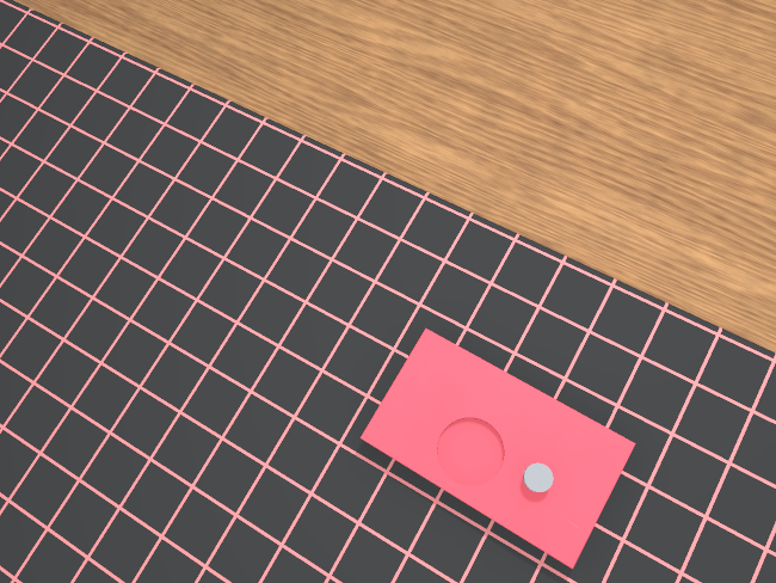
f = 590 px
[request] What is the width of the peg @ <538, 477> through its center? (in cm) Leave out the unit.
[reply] 2
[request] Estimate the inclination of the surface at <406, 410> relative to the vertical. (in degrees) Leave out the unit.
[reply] 90
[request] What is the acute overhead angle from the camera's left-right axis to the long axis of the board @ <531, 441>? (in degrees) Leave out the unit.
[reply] 31
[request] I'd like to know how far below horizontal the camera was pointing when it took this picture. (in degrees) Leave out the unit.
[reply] 70
